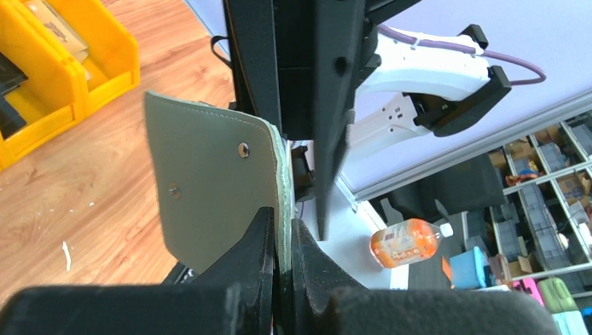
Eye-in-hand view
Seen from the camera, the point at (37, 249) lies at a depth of 38.8 cm.
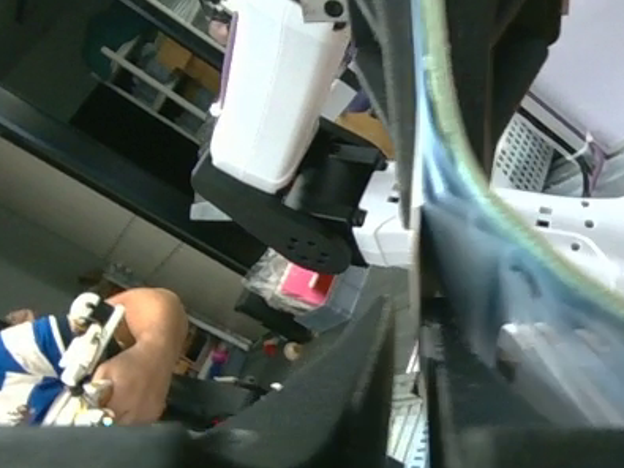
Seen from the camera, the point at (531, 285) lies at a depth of 9.6 cm.
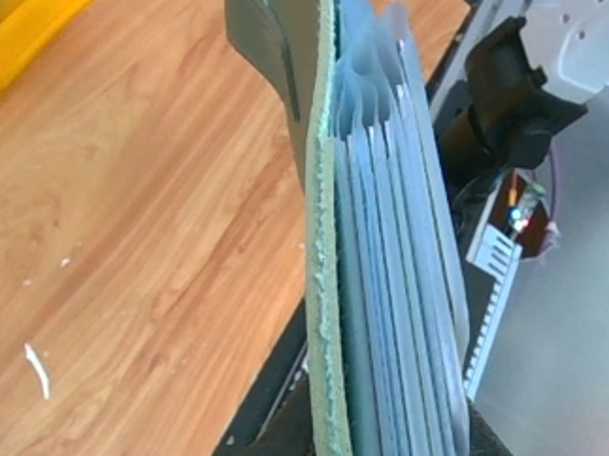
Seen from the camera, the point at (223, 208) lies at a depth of 58.0 cm.
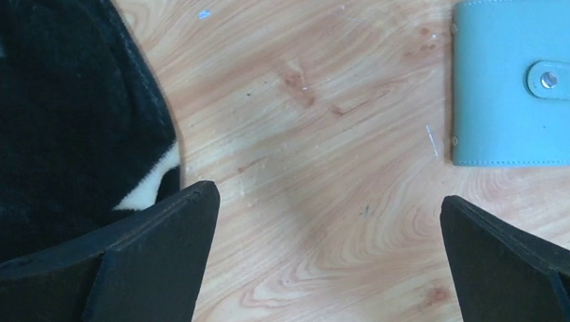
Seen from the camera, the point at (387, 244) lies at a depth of 26.9 cm.
